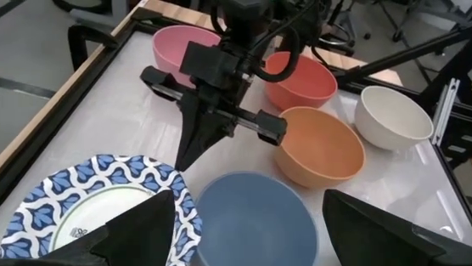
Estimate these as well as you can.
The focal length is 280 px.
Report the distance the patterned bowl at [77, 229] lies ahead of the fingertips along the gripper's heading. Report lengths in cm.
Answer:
approximately 16.6 centimetres
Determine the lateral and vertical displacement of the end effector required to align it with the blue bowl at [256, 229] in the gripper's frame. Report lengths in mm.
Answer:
35 millimetres to the right, then 175 millimetres down
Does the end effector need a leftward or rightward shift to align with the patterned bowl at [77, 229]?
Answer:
left
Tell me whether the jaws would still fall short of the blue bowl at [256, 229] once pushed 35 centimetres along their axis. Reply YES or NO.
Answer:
NO
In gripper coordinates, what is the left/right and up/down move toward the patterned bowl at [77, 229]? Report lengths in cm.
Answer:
17.7 centimetres to the left, then 13.2 centimetres down
